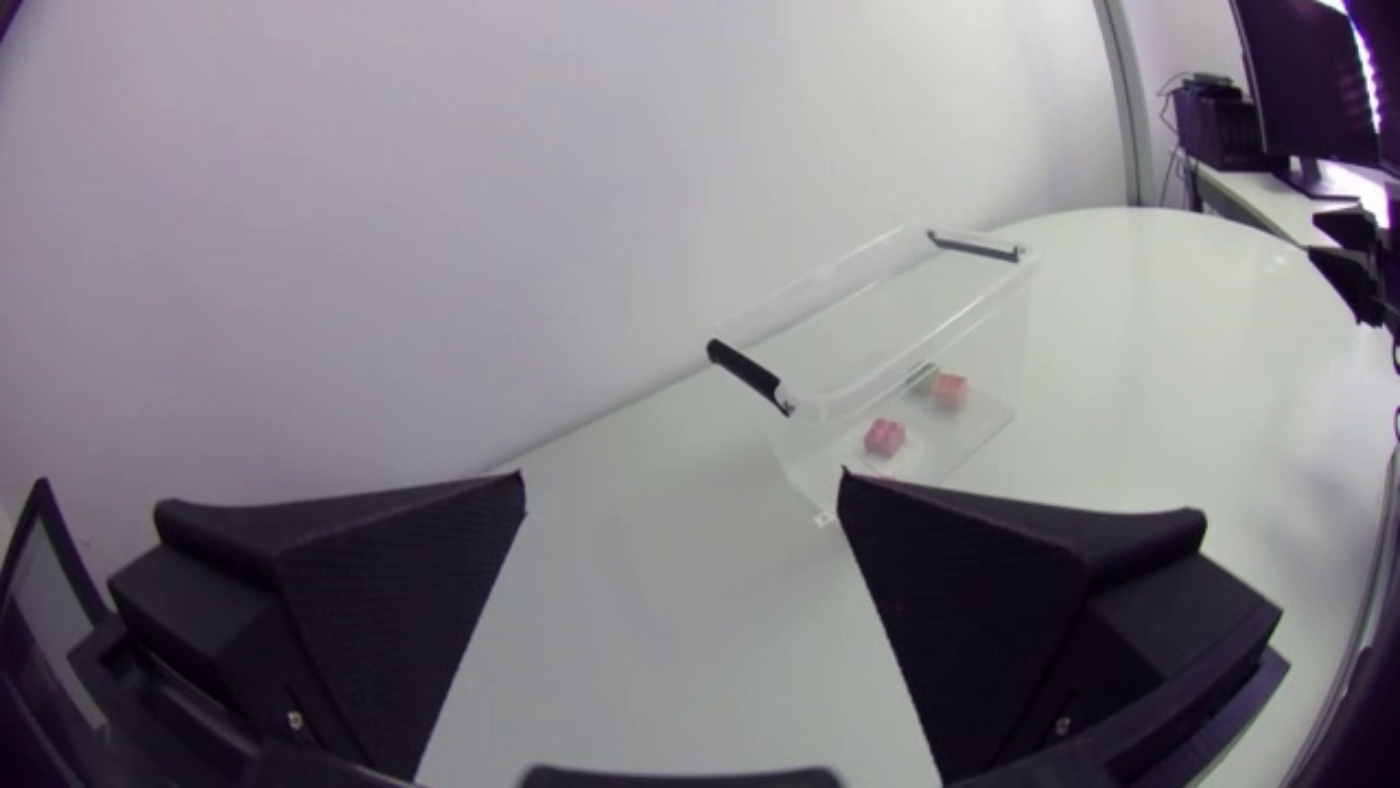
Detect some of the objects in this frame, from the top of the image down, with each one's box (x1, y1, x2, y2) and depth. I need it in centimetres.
1. clear plastic storage bin: [709, 225, 1039, 521]; 29.6 cm
2. pink cube: [930, 374, 967, 409]; 36.1 cm
3. pink cube: [864, 418, 906, 460]; 35.7 cm

